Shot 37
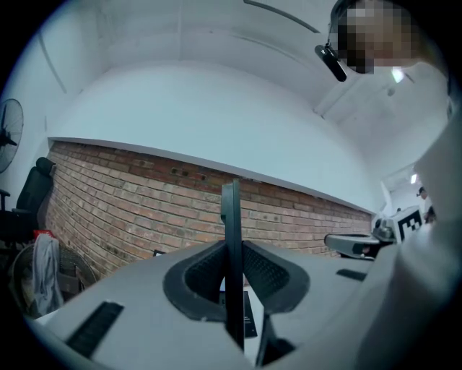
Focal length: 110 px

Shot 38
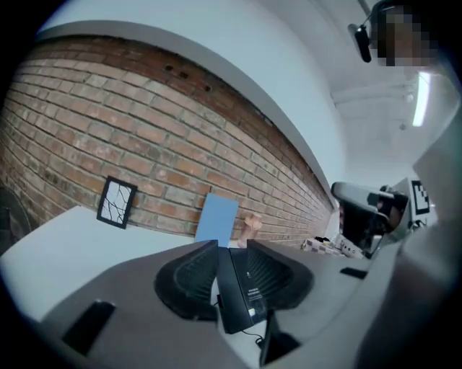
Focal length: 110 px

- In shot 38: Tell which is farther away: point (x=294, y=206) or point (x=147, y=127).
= point (x=294, y=206)
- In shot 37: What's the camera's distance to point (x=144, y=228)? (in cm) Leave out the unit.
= 49.4
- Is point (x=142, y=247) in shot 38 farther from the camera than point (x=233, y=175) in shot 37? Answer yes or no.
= no
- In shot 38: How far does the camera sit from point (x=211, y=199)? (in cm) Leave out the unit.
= 43.2
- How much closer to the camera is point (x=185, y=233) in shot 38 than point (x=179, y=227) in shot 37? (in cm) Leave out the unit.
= 14.2
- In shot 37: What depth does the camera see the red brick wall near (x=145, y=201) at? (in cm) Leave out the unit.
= 54.2
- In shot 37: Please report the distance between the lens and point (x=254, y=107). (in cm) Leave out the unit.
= 83.5
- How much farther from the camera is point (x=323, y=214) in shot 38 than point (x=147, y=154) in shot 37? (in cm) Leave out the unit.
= 71.9
